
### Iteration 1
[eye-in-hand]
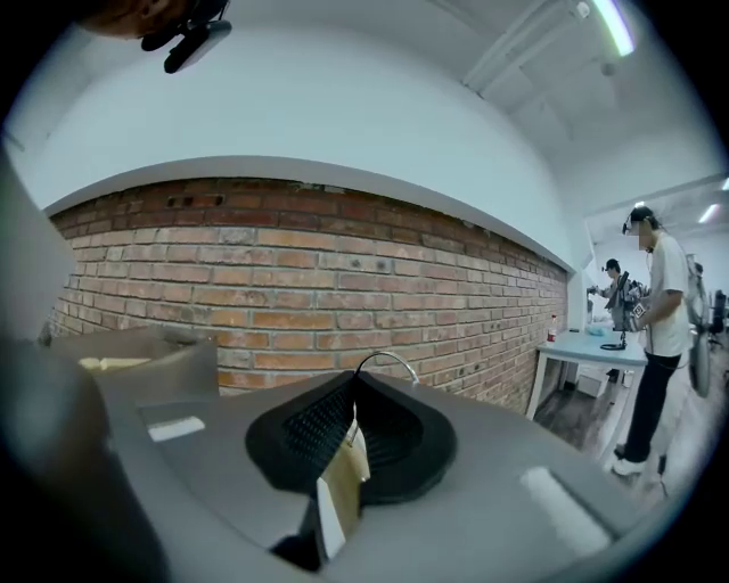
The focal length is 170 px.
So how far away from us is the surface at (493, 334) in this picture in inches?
28.0 inches

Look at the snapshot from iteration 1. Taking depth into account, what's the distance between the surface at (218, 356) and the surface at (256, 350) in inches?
4.6 inches

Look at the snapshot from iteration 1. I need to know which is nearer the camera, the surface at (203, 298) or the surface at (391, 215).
The surface at (203, 298)


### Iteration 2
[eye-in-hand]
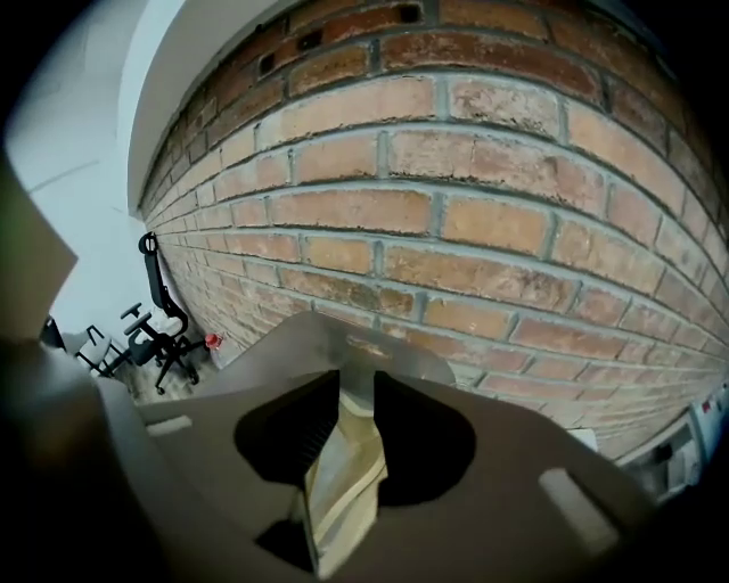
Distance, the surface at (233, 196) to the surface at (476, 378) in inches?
21.2 inches

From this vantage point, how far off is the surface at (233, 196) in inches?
10.2 inches

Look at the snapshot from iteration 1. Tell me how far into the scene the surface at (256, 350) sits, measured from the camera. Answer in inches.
16.7 inches

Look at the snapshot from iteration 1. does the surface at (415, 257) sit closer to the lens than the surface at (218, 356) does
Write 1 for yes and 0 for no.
0

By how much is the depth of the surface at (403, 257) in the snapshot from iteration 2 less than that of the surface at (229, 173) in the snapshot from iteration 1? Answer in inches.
6.9 inches

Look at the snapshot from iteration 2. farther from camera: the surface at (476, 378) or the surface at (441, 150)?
The surface at (476, 378)

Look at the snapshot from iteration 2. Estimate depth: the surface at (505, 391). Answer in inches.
8.7 inches

